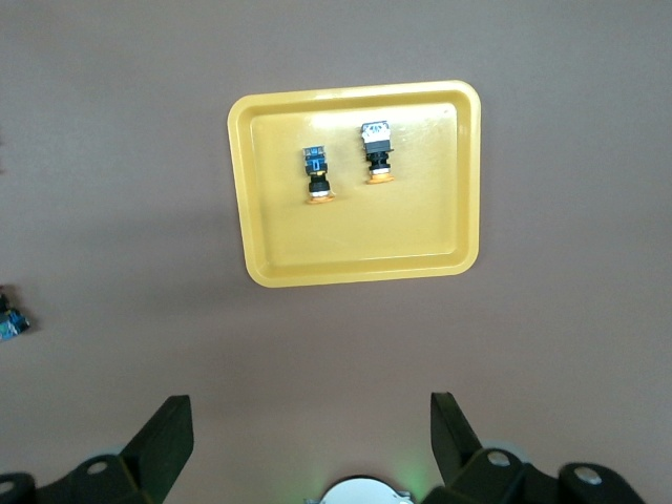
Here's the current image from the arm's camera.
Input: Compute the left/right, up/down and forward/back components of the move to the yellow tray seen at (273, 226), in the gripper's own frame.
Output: left 80 millimetres, up 49 millimetres and forward 438 millimetres
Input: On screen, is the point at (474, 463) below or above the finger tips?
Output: below
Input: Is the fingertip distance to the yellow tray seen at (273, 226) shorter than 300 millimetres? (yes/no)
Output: no
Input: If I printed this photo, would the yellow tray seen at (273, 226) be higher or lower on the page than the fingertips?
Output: higher
